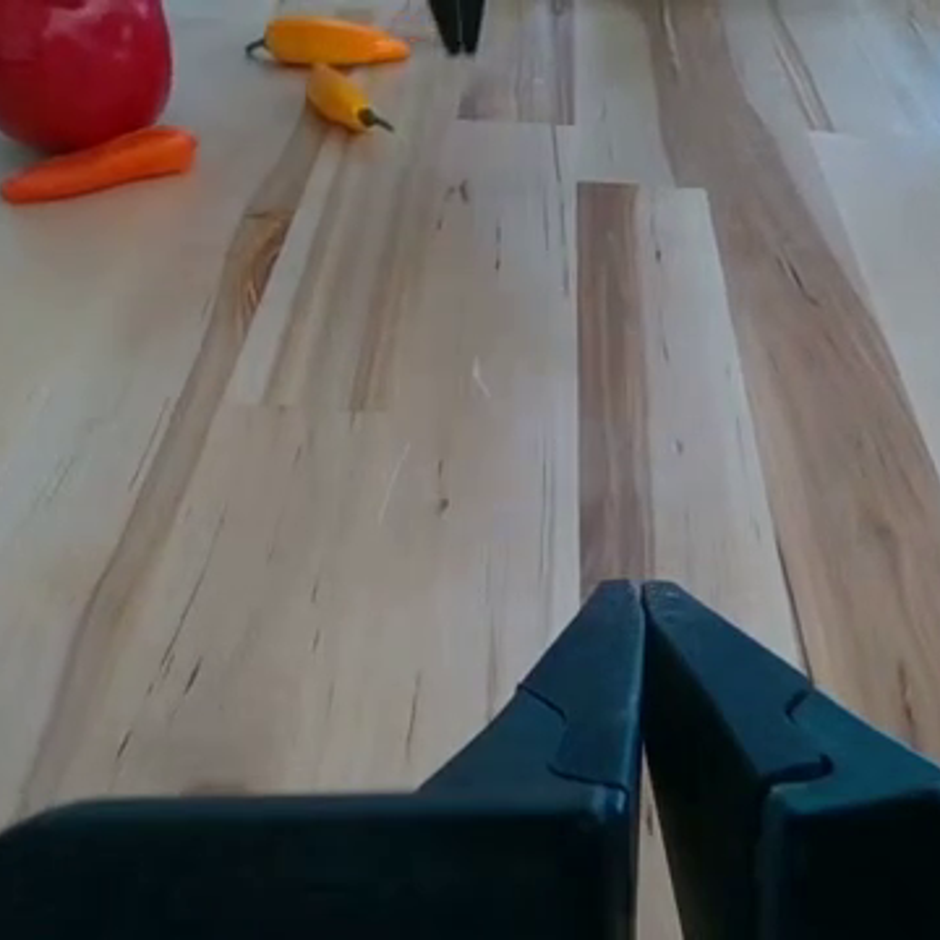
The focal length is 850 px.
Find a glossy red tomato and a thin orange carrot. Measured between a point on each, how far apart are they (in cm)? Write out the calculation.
Glossy red tomato: pixel (61, 63), depth ≈ 24.0 cm
Thin orange carrot: pixel (152, 152), depth ≈ 26.4 cm
Offset across the image ≈ 2.3 cm
Depth offset = 26.4 − 24.0 = 2.4 cm
Total distance = √(offset across the image² + depth offset²) = √(2.3² + 2.4²) = 3.3 cm
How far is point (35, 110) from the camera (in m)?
0.25
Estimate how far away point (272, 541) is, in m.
0.18
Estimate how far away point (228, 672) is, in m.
0.16
